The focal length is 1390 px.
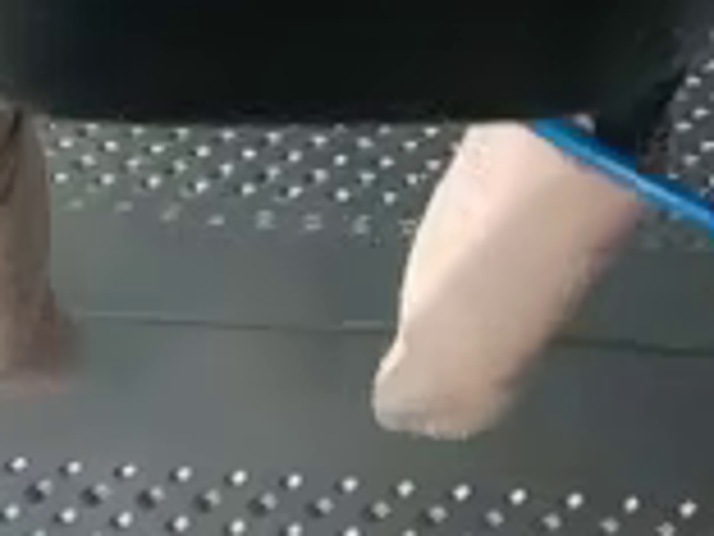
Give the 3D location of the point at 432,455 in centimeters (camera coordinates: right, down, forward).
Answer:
(2.7, 6.9, 51.9)

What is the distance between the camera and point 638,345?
1.847ft

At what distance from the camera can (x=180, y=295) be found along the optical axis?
0.549 meters

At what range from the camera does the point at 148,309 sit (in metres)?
0.542

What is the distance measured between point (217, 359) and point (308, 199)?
3.63 inches

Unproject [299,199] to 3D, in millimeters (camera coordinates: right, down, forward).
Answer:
(-24, -29, 588)

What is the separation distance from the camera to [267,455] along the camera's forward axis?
1.667 ft

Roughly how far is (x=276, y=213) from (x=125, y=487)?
14.4cm

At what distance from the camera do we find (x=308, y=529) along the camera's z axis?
0.492 metres

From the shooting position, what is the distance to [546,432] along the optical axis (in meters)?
0.532

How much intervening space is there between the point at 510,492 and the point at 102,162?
8.59 inches

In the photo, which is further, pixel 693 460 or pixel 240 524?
pixel 693 460

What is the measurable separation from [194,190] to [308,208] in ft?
0.160

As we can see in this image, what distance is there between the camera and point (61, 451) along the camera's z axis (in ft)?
1.629

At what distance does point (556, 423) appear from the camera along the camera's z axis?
1.755ft

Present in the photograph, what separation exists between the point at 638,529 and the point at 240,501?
14.0cm

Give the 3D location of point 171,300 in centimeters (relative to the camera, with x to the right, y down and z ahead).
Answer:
(-7.3, 1.3, 54.6)

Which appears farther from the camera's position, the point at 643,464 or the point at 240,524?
the point at 643,464

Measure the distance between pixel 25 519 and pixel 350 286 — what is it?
162 mm

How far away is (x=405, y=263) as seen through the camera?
1.881ft
